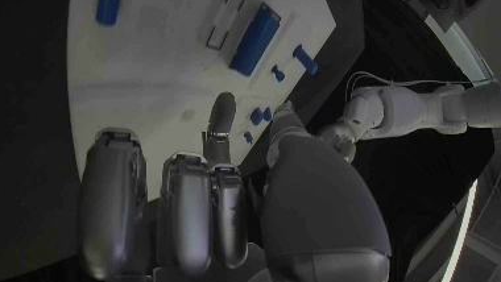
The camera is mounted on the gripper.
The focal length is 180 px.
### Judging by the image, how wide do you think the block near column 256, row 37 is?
2.7 cm

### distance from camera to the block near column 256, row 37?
17.1 cm

